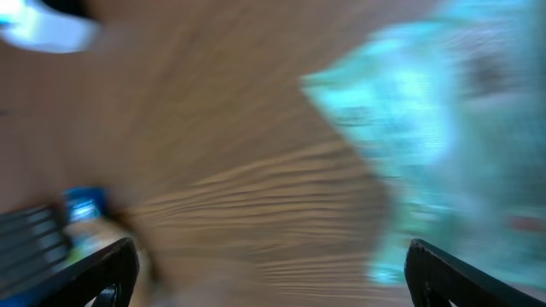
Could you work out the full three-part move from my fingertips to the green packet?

3.1 in to the right, then 1.7 in up, then 2.5 in forward

